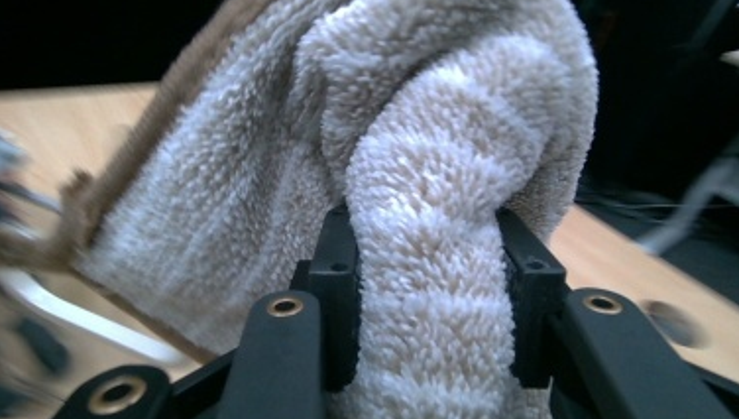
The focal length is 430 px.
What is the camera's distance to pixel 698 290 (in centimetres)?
39.9

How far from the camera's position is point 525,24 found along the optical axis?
0.07 m

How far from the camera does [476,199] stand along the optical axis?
7.5 cm

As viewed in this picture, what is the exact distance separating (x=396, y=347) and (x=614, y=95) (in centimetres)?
183.5

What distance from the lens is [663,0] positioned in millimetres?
1413

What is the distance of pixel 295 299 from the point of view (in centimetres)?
6.9

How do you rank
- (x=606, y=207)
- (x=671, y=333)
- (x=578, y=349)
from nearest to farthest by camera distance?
1. (x=578, y=349)
2. (x=671, y=333)
3. (x=606, y=207)

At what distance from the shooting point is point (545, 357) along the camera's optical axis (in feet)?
0.24

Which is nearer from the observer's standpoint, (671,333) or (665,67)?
(671,333)

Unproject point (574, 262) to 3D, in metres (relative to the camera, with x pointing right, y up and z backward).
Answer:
(0.193, -0.050, -0.396)

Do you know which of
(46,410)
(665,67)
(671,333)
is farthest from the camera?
(665,67)

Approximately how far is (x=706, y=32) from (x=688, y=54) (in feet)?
0.25

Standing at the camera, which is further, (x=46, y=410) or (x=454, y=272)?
(x=46, y=410)

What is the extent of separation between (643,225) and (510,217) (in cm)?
198.5

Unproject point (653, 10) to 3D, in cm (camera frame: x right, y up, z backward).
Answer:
(98.5, 68.9, -143.7)

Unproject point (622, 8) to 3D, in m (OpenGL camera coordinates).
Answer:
(0.911, 0.724, -1.498)

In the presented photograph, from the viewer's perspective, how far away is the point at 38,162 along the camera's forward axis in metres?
0.36

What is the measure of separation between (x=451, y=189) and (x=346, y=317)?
0.092 ft

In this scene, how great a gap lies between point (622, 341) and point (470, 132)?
0.129 feet

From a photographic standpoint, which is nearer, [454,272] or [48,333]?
[454,272]

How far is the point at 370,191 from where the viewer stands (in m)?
0.08

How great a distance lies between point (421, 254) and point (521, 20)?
4.4 centimetres

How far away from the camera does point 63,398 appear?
0.22 metres
